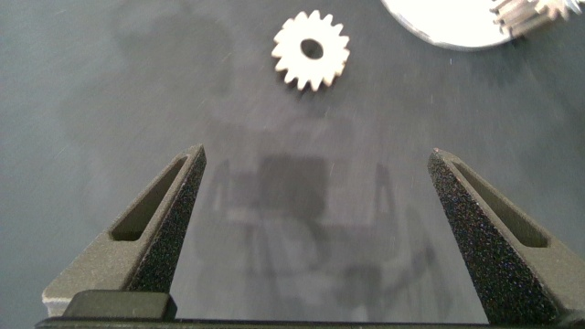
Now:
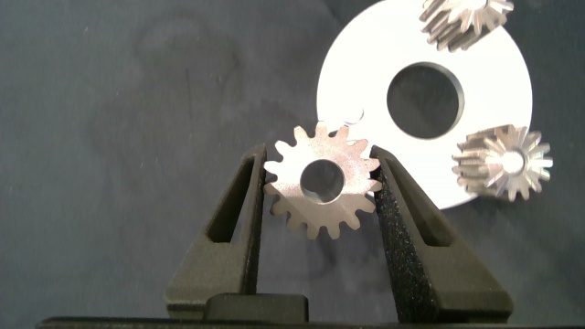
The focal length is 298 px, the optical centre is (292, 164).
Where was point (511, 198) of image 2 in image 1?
[552, 10]
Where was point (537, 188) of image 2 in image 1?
[577, 5]
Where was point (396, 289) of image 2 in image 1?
on the gripper
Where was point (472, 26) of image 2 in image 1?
out of view
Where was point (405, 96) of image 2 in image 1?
out of view
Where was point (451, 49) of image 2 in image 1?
out of view
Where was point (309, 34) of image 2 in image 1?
out of view
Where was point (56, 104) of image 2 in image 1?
out of view
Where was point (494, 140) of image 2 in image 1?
out of view
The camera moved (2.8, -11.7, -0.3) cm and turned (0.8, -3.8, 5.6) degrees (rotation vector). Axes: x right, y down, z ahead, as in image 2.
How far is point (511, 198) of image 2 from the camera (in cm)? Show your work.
Match in image 1: (552, 10)
Lens distortion: small
Without the rotation = (552, 10) rotated by (-0.8, 3.8, -5.6) degrees = (569, -21)
Parallax in y = -21 − 198 = -219 px
Pixels from centre = -21 − 164 = -185 px
Depth = (focal length × move down − pixels from centre × move ahead) / parallax = (298 × (-11.7) − (-185) × (-0.3)) / (-219) = (-3486.6 − 55.5) / (-219) = -3542.1 / (-219) = 16.2 cm
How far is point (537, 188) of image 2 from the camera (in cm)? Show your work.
Match in image 1: (577, 5)
Lens distortion: small
Without the rotation = (577, 5) rotated by (-0.8, 3.8, -5.6) degrees = (596, -30)
Parallax in y = -30 − 188 = -218 px
Pixels from centre = -30 − 164 = -194 px
Depth = (focal length × move down − pixels from centre × move ahead) / parallax = (298 × (-11.7) − (-194) × (-0.3)) / (-218) = (-3486.6 − 58.2) / (-218) = -3544.8 / (-218) = 16.3 cm
